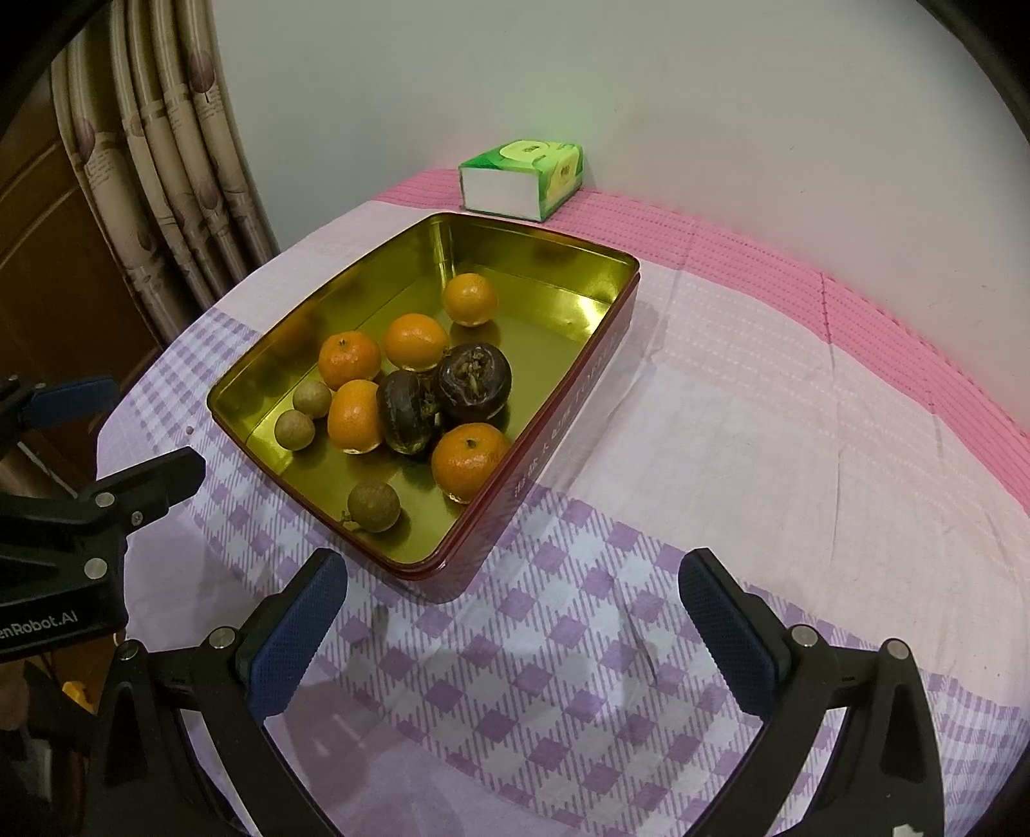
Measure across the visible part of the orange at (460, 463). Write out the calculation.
Actual size: about 3.7 cm
Endpoints: (442, 489), (488, 424)
Size in pixels = sqrt((488 - 442)^2 + (489 - 424)^2) = 80 px
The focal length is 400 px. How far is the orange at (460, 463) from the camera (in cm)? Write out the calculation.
Distance = focal length * actual size / size in pixels = 400 * 3.7 / 80 = 18.5 cm
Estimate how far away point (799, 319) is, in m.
0.276
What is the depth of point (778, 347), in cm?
25.3
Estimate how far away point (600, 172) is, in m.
0.400
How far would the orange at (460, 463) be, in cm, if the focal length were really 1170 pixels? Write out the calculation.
Distance = focal length * actual size / size in pixels = 1170 * 3.7 / 80 = 54.1 cm
